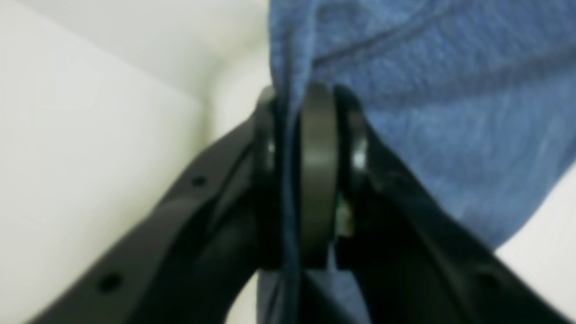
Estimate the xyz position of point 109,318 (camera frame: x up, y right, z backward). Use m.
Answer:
(-0.020, -0.023, -0.058)

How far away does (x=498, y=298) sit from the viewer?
2.34 inches

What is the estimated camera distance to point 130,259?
0.07 m

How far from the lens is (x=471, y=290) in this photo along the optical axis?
61 millimetres

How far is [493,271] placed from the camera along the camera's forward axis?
0.211 ft

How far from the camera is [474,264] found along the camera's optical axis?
65 mm

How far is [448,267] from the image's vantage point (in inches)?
2.54

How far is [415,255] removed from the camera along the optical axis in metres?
0.07

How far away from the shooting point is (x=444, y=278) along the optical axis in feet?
0.21

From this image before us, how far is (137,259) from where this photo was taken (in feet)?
0.22
